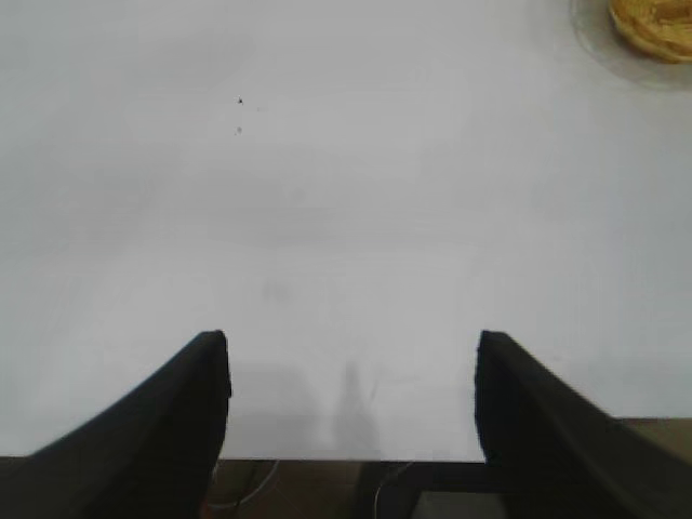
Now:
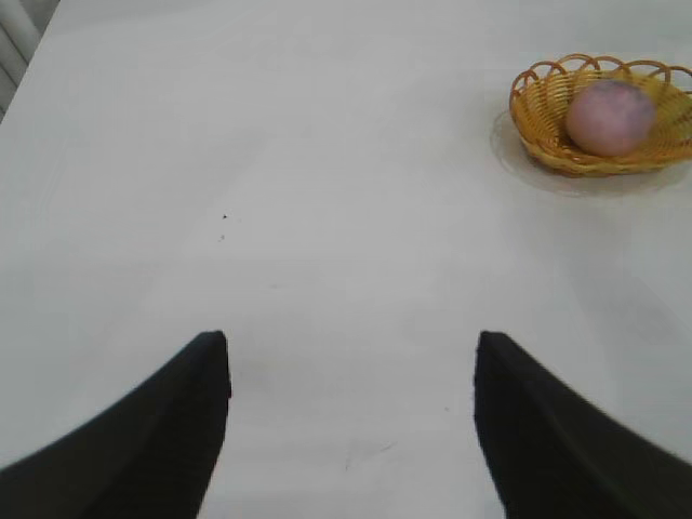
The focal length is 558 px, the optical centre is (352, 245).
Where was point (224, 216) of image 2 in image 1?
[238, 100]
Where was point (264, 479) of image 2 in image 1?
[285, 407]
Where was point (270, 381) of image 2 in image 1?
[293, 301]
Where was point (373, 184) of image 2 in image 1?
[420, 63]
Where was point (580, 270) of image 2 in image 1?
[657, 188]
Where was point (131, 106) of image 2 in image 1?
out of view
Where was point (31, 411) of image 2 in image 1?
[36, 319]
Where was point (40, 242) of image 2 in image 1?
[30, 120]
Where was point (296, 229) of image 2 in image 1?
[326, 119]
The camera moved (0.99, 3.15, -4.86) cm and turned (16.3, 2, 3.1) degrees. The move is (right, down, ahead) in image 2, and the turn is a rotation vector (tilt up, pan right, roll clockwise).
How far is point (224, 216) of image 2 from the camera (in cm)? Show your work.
Same point in image 1: (238, 100)
Lens distortion: small
With the camera's turn undone = (238, 100) rotated by (-16.3, -2, -3.1) degrees = (218, 268)
Parallax in y = 268 − 216 = 52 px
Pixels from centre = 268 − 245 = 23 px
Depth = (focal length × move down − pixels from centre × move ahead) ÷ parallax = (558 × 3.15 − 23 × (-4.86)) ÷ 52 = (1757.7 − (-111.78)) ÷ 52 = 1869.48 ÷ 52 = 36.0 cm
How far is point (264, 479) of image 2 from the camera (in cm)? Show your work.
Same point in image 1: (285, 407)
Lens distortion: small
With the camera's turn undone = (285, 407) rotated by (-16.3, -2, -3.1) degrees = (269, 606)
Parallax in y = 606 − 479 = 127 px
Pixels from centre = 606 − 245 = 361 px
Depth = (focal length × move down − pixels from centre × move ahead) ÷ parallax = (558 × 3.15 − 361 × (-4.86)) ÷ 127 = (1757.7 − (-1754.46)) ÷ 127 = 3512.16 ÷ 127 = 27.7 cm
